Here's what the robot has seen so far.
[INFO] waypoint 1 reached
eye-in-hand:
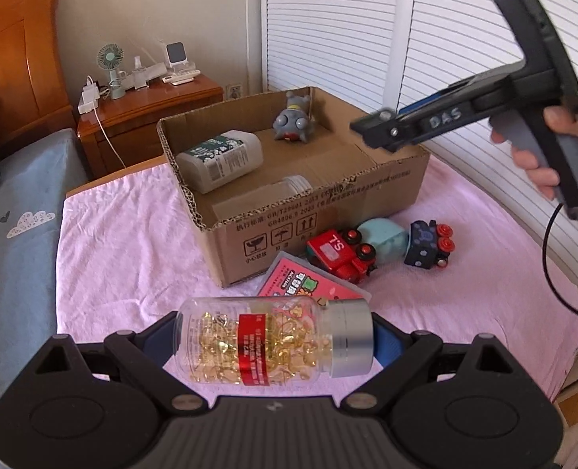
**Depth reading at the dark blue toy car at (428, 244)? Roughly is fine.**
about 266 mm

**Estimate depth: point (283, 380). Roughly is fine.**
about 119 mm

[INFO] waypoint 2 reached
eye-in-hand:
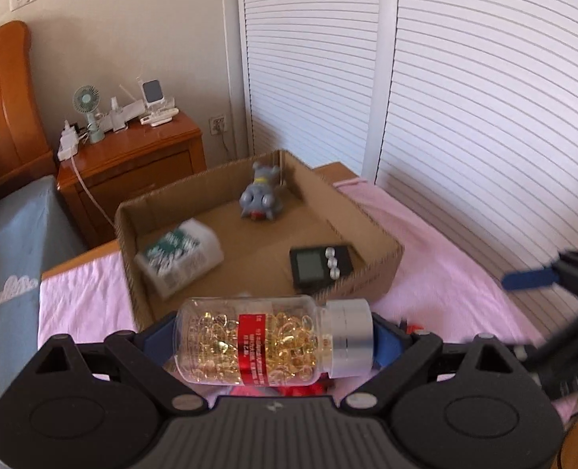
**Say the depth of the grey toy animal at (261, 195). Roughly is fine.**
about 383 mm

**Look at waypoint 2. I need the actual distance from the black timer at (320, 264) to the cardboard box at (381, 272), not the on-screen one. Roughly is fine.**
about 79 mm

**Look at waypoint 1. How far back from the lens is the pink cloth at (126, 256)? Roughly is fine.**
about 280 mm

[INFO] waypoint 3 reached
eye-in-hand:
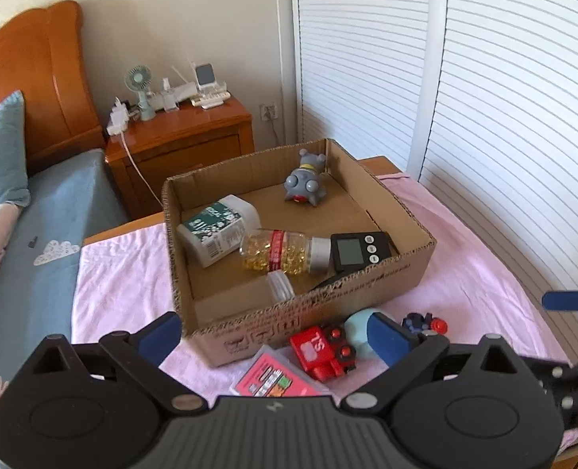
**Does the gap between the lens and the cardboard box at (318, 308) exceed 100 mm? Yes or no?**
yes

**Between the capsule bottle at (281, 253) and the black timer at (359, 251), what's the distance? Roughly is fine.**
about 98 mm

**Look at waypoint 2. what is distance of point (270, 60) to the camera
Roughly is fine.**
about 965 mm

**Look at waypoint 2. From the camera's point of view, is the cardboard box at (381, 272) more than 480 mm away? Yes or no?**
no

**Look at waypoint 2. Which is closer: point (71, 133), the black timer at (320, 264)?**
the black timer at (320, 264)

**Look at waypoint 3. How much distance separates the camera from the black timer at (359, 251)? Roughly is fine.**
about 336 mm

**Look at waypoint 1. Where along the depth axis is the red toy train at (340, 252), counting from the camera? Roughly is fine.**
about 256 mm

